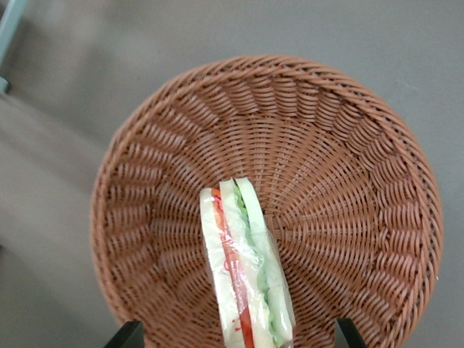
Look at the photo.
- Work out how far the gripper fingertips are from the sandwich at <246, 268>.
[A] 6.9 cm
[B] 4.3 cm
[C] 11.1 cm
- A
